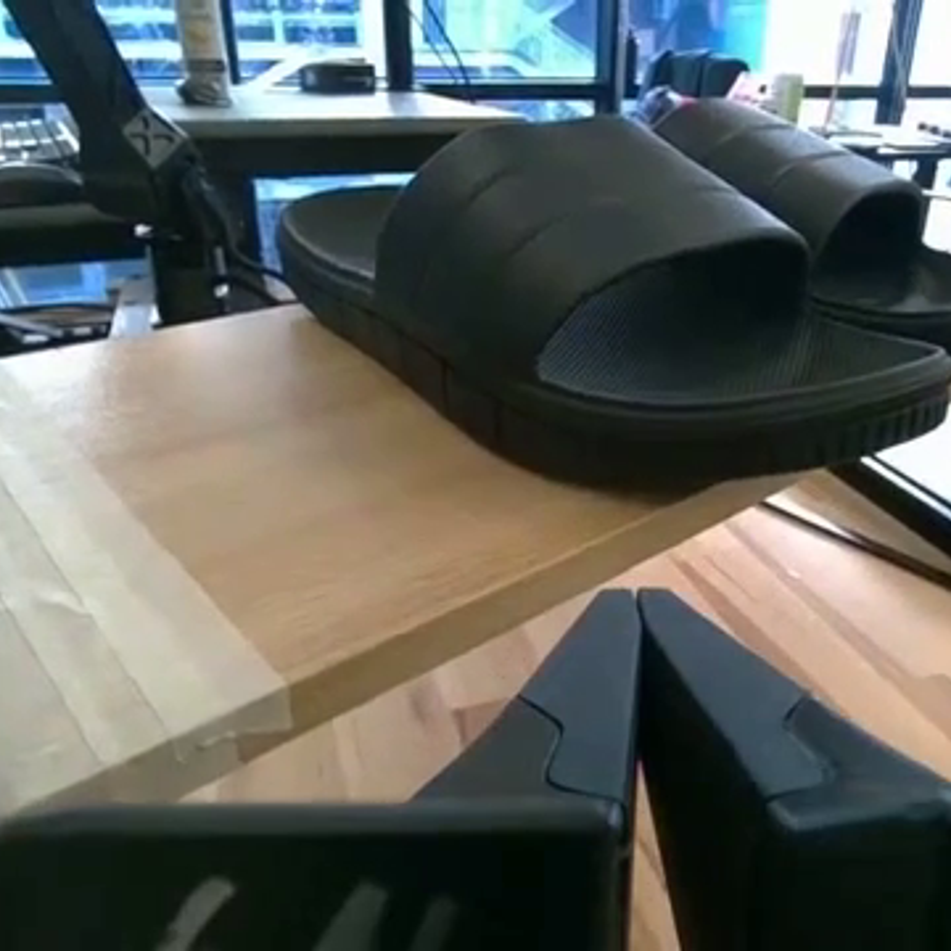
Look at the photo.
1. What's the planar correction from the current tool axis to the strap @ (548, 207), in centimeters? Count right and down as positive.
[-1.4, -4.5]
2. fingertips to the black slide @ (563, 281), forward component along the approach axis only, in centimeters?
9.1
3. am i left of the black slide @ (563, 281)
no
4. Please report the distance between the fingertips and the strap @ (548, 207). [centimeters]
12.2
